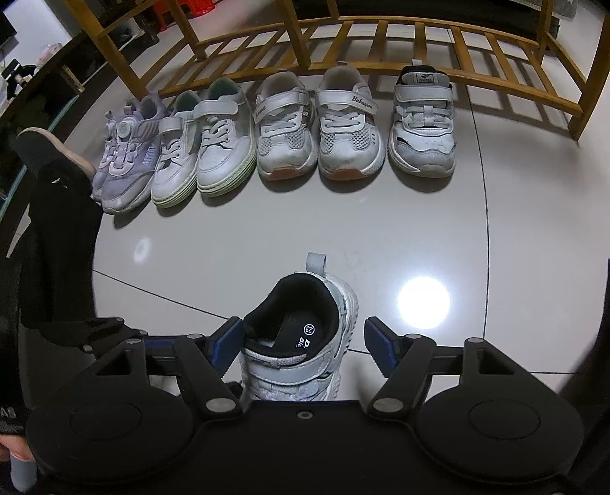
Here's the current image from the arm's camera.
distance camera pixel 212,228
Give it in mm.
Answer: Around 319 mm.
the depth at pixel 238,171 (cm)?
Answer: Estimated at 31 cm.
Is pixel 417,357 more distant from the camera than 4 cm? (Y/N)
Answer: Y
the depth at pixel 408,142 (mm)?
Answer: About 255 mm from the camera.
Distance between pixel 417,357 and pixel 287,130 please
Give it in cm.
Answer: I'd say 27 cm.
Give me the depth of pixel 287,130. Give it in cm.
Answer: Maybe 29 cm.
